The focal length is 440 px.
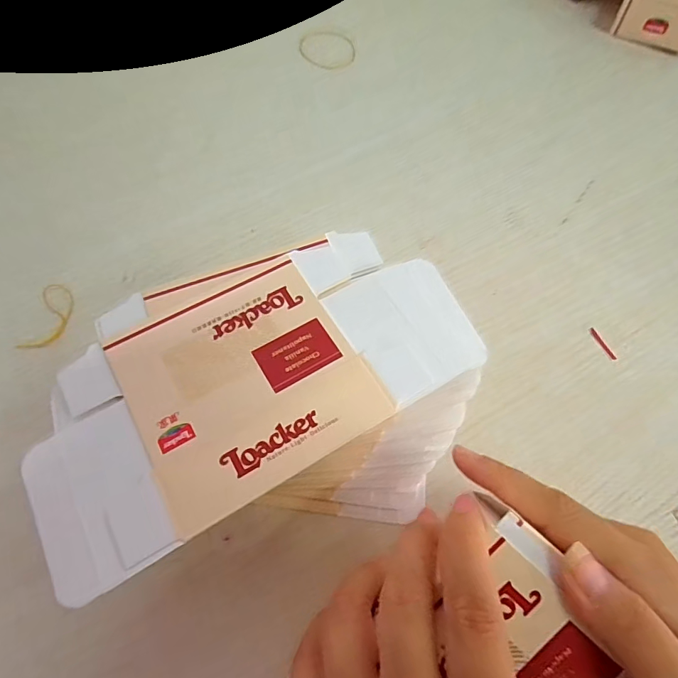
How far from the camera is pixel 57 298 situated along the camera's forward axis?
0.293m

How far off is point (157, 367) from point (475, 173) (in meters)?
0.279

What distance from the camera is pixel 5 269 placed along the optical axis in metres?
0.303

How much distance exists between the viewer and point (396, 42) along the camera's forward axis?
40.6cm

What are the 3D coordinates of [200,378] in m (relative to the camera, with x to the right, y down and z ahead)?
(-0.063, 0.018, 0.203)

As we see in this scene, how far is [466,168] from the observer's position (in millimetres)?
351

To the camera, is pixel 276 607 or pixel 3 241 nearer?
pixel 276 607

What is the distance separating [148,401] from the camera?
0.648ft

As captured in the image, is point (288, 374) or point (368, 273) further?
point (368, 273)

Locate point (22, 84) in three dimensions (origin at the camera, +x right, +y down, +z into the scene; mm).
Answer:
(-275, -221, 384)

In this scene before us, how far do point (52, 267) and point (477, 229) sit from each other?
30.2 centimetres

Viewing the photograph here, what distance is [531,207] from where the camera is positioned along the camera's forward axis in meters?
0.338

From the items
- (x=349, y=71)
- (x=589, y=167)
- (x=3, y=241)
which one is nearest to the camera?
(x=3, y=241)

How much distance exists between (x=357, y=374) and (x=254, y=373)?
0.156ft

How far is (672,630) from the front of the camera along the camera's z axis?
5.55 inches

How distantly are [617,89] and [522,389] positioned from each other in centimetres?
30.7

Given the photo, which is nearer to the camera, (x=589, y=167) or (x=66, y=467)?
(x=66, y=467)

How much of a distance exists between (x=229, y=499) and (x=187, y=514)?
0.056ft

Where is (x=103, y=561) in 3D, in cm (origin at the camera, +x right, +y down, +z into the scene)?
(-8.9, 8.4, 16.8)

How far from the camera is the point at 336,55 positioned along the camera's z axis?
401mm

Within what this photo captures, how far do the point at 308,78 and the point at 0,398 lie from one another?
341 mm

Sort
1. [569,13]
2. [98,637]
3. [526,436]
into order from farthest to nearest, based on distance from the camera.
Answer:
[569,13]
[526,436]
[98,637]

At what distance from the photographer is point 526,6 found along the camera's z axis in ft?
1.434
